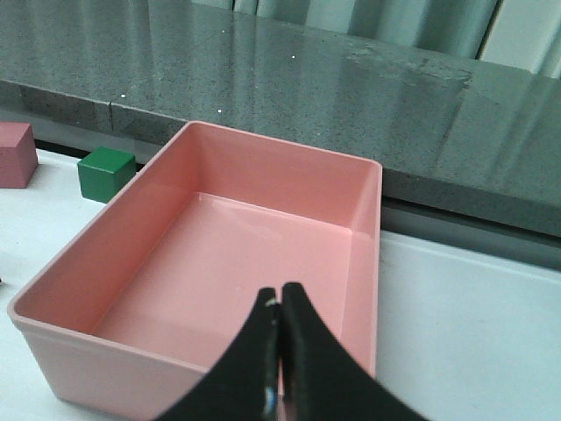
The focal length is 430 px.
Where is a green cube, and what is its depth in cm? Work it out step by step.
Location: (108, 168)
Opposite edges: (81, 193), (123, 152)
Size in the image = √((123 - 81)² + (193 - 152)²) = 59 px
Real size ≈ 7.2 cm
Depth = focal length × real size / size in the image = 430 × 7.2 / 59 = 52.5 cm
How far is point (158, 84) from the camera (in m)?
0.63
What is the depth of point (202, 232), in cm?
50.6
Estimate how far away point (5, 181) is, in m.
0.54
